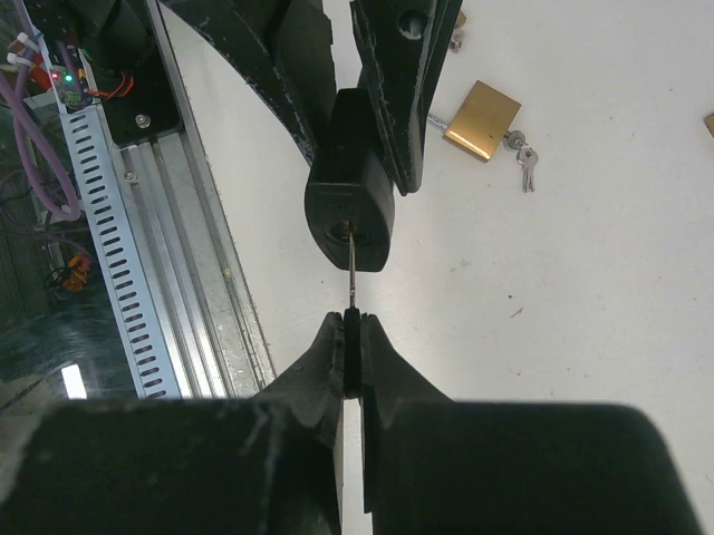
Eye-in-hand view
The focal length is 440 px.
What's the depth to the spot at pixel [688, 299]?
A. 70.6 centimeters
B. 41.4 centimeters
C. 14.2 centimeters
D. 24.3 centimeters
B. 41.4 centimeters
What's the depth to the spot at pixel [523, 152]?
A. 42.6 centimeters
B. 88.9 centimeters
A. 42.6 centimeters
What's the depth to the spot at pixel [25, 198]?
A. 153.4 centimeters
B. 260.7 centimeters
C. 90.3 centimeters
C. 90.3 centimeters
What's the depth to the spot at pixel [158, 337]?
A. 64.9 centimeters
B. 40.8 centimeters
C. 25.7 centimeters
B. 40.8 centimeters
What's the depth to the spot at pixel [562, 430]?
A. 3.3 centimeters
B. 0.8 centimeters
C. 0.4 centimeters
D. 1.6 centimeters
A. 3.3 centimeters
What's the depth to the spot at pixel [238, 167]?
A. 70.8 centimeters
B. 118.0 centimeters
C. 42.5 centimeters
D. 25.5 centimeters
C. 42.5 centimeters
